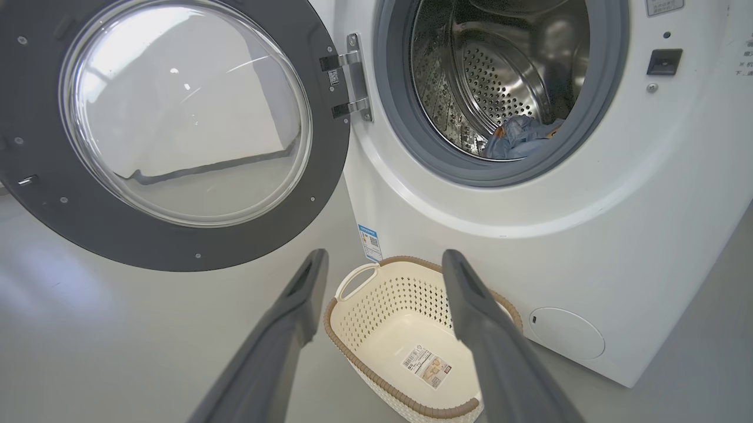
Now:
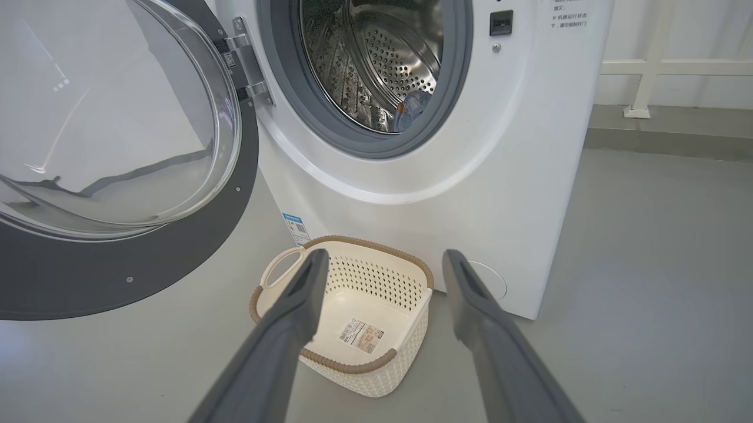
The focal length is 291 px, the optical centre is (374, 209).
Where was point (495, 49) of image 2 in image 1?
[650, 89]
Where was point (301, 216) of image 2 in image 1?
[376, 230]
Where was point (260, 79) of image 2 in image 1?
[363, 95]
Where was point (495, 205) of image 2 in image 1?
[614, 258]
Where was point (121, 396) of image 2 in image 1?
[192, 376]
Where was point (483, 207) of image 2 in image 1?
[598, 258]
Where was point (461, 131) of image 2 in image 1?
[586, 171]
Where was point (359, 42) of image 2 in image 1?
[457, 60]
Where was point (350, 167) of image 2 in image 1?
[440, 190]
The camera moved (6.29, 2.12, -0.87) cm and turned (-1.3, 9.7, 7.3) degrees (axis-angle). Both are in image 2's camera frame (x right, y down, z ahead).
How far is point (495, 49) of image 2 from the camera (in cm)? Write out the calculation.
Same point in image 1: (650, 89)
Lens distortion: too large to triangulate
Depth ≈ 28.7 cm
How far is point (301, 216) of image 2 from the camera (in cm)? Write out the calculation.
Same point in image 1: (376, 230)
Lens distortion: small
Corrected for the turn = (376, 230) rotated by (1.3, -9.7, -7.3) degrees = (329, 226)
Shift in x = 329 - 301 = 28 px
Pixels from centre = 329 - 374 = -45 px
Depth = (focal length · move right - pixels from centre · move ahead) / shift = (291 · 6.29 - (-45) · (-0.87)) / 28 = (1830.39 - 39.15) / 28 = 1791.24 / 28 = 64.0 cm
